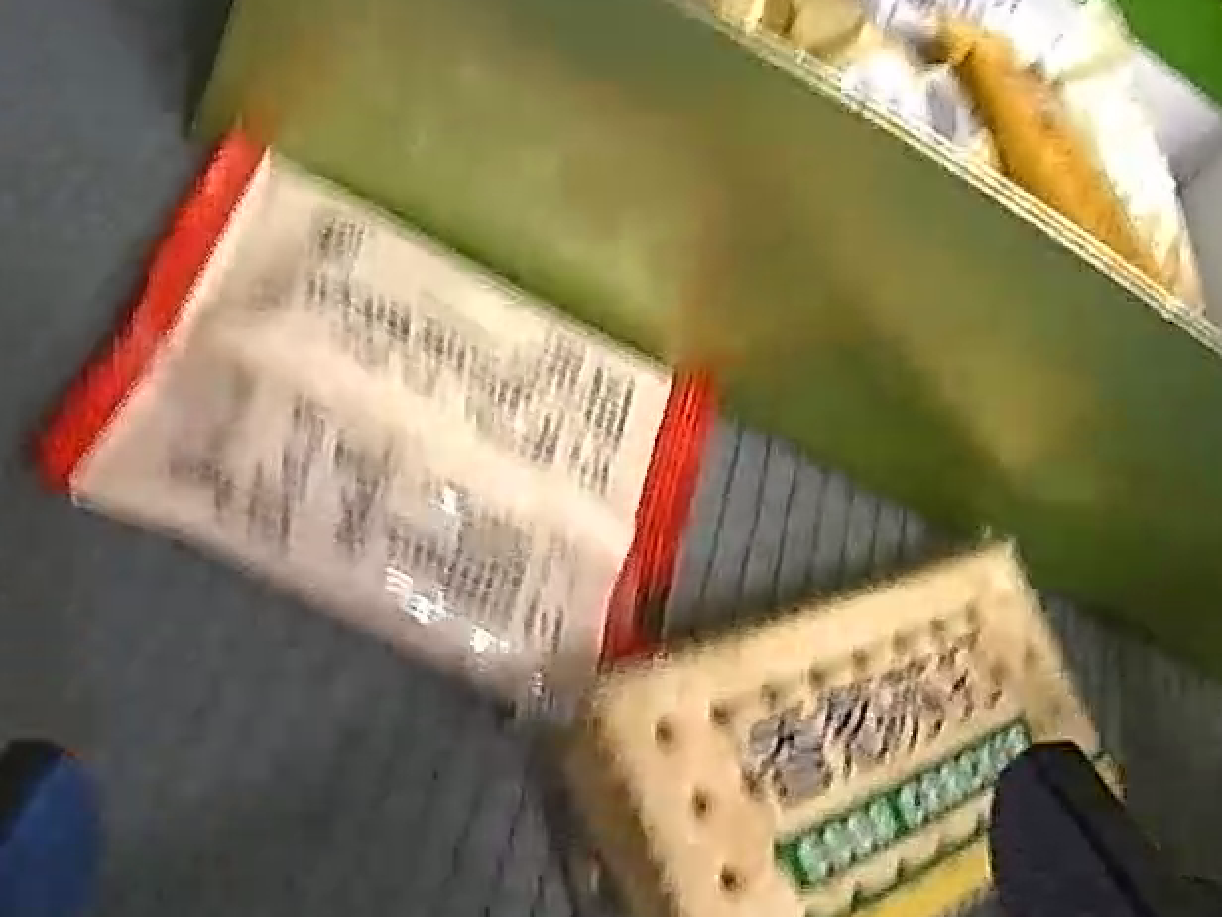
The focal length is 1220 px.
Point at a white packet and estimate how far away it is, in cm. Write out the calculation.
Pixel: (318, 395)
Opposite edges: (135, 305), (665, 589)
Apparent size = sqrt((665 - 135)**2 + (589 - 305)**2) = 601 px
Real size ~ 9.4 cm
Depth = focal length * real size / apparent size = 1220 * 9.4 / 601 = 19.1 cm
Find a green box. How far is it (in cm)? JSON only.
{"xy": [516, 92], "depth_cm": 18.0}
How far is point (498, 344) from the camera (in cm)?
19.6
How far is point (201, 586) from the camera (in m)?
0.165
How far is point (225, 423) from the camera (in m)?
0.169
